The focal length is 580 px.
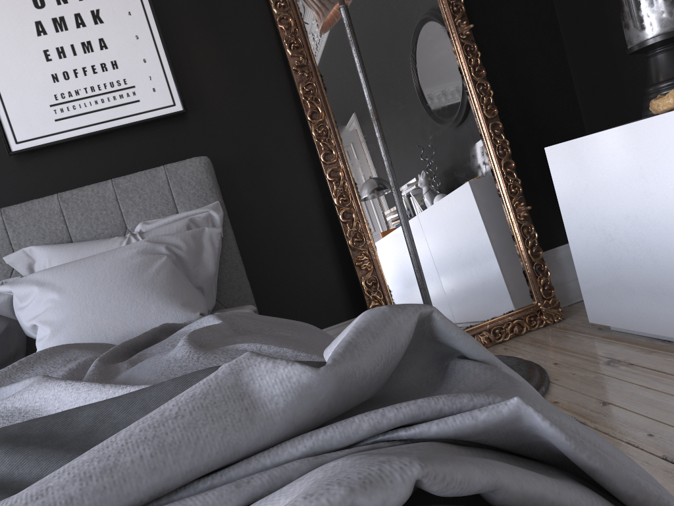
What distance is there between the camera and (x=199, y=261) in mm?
2294

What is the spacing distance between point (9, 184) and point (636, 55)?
298 centimetres

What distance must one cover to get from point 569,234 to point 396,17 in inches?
54.1

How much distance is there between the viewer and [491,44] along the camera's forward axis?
3.15 m

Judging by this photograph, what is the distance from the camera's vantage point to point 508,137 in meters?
3.19

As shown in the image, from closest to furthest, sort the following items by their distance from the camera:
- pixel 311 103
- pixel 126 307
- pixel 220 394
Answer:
pixel 220 394 → pixel 126 307 → pixel 311 103

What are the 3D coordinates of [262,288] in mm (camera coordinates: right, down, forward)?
(-365, 116, 2879)

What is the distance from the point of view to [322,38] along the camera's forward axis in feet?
9.36

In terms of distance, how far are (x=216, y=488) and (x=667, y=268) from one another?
2.15 meters

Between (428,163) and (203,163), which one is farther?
(428,163)

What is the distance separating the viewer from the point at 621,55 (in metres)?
2.90

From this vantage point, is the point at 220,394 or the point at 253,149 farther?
the point at 253,149

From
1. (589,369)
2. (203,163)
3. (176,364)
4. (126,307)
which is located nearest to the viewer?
(176,364)

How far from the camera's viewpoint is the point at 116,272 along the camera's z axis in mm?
2047

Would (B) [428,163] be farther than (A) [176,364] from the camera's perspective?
Yes

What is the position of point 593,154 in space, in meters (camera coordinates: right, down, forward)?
(1.04, -0.44, 2.36)

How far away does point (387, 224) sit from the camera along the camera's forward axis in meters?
2.87

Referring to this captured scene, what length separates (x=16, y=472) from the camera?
0.71m

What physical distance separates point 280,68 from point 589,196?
156 centimetres

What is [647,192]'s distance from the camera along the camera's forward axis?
7.06 ft

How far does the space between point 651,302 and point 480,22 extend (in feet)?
5.69

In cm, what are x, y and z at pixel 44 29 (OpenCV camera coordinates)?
(-129, -103, 256)

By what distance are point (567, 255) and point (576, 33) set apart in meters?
1.20
